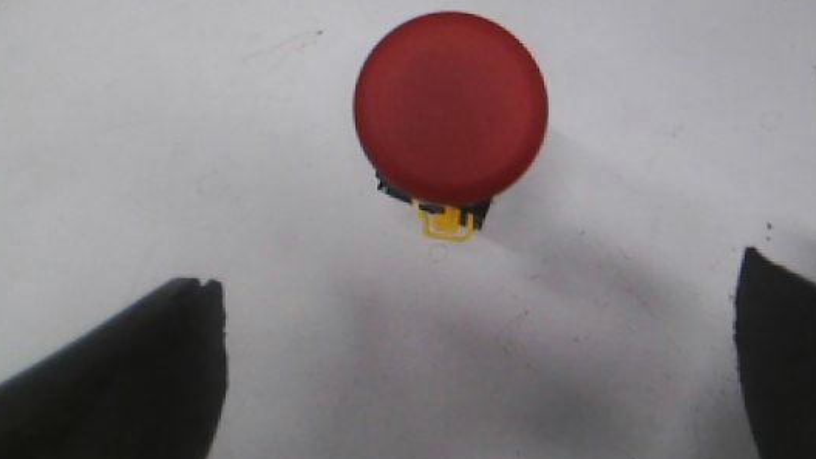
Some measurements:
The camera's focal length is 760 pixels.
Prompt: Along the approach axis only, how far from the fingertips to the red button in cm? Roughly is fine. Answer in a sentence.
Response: To be level with the red button, the gripper must still advance 5 centimeters.

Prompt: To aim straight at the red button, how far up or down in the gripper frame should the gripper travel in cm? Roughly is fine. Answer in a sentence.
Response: Viewed through the wrist-mounted camera, the red button is displaced vertically from the gripper's boresight by 3 centimeters up.

